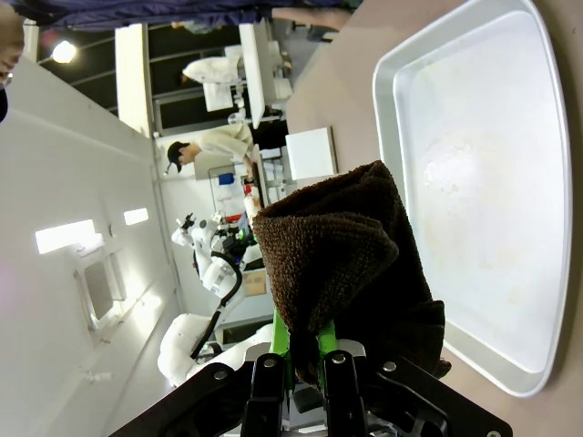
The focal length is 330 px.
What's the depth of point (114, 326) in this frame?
Estimated at 310.9 centimeters.
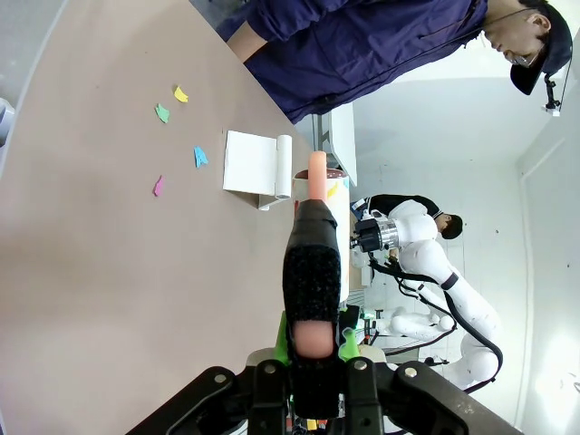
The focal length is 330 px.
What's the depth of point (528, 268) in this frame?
Estimated at 306.8 centimeters.
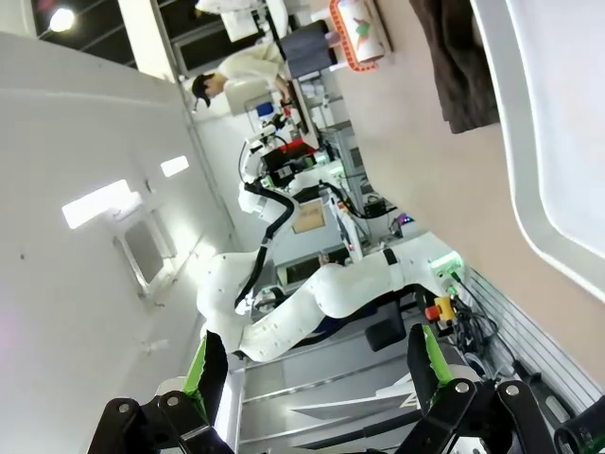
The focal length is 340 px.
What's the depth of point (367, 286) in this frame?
Estimated at 83.8 centimeters.
